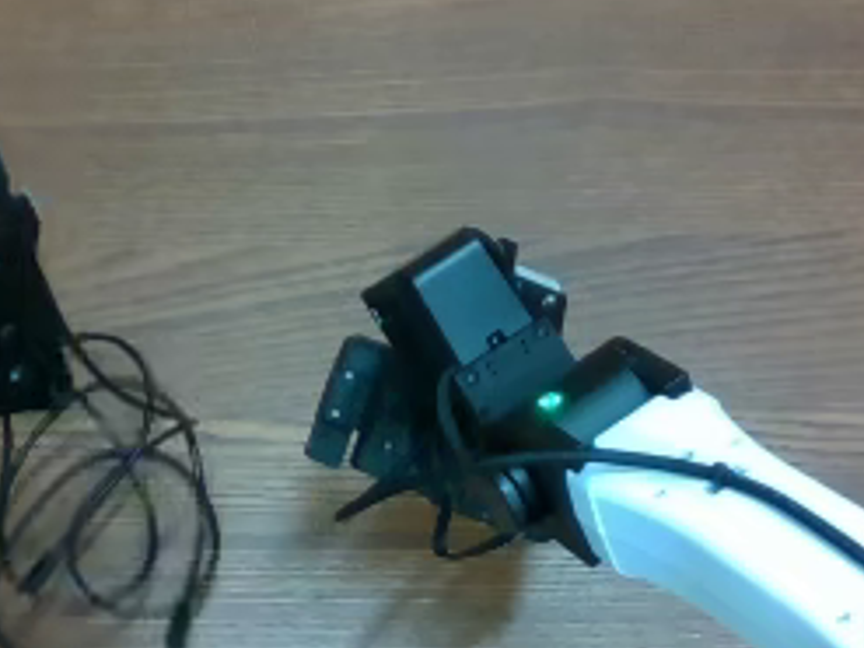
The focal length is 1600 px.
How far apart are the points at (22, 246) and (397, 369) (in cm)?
28.2
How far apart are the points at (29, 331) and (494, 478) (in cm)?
19.7
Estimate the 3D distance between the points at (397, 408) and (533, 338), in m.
0.129
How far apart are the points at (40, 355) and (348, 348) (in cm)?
28.3
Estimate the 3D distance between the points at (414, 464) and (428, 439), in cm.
2.9
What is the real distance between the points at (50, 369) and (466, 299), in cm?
19.9
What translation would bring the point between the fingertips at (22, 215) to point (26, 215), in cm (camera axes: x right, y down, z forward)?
0.2, 0.1, -0.6
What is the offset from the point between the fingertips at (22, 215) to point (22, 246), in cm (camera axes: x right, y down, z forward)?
1.6, 2.4, -8.6
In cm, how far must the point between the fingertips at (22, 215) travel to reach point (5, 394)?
10.5
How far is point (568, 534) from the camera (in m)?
0.636
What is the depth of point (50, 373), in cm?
55.7
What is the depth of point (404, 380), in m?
0.797
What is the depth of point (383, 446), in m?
0.795
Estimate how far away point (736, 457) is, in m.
0.573
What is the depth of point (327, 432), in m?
0.816
